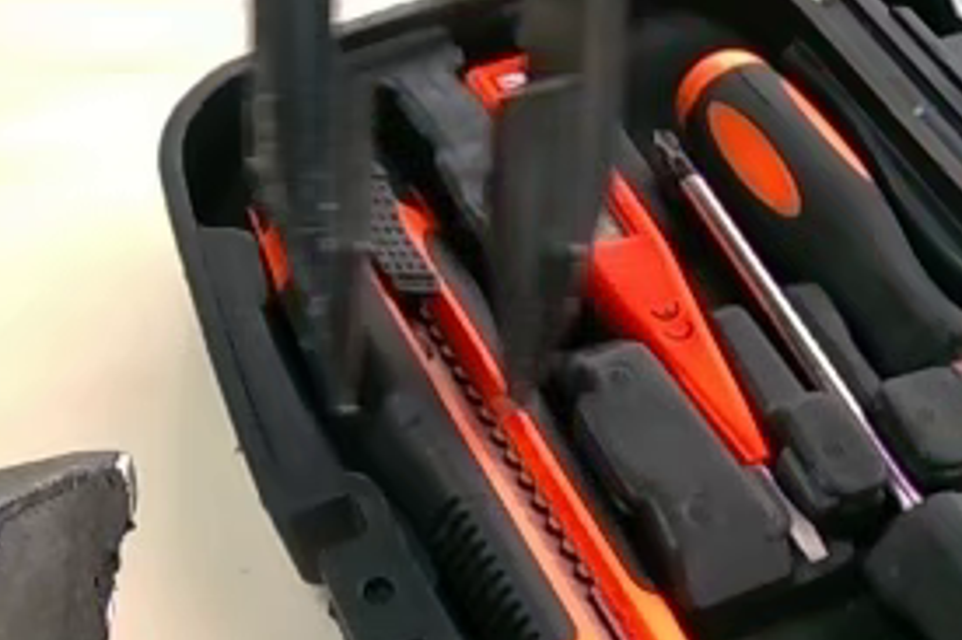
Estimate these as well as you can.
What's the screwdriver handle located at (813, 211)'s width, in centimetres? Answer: Approximately 2.3 centimetres
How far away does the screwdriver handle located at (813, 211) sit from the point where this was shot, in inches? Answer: Approximately 10.1 inches
